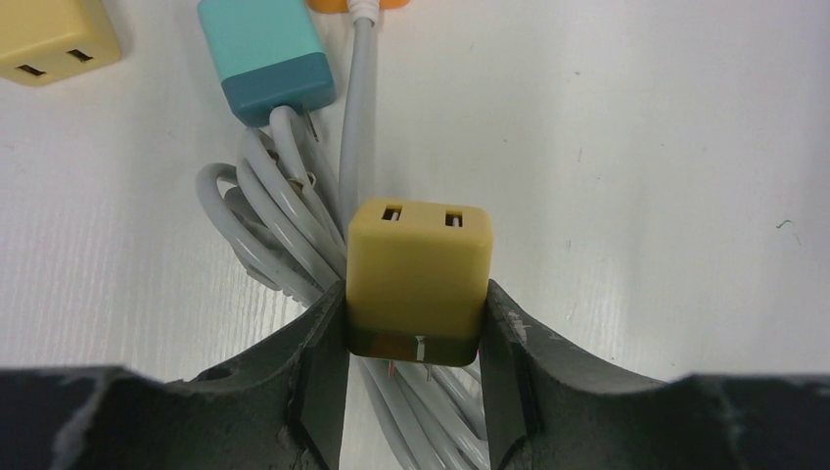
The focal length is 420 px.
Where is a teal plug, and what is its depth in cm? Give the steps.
Pixel: (263, 55)
Edges: (216, 69), (317, 35)
Size in pixels = √((317 - 216)² + (69 - 35)²) = 107 px
Real size ≈ 4.0 cm
Depth = focal length × real size / size in pixels = 420 × 4.0 / 107 = 15.7 cm
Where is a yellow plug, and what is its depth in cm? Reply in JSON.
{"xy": [419, 269], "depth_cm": 11.6}
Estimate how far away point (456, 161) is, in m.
0.20
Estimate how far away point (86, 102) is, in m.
0.17
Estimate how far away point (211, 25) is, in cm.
15.7
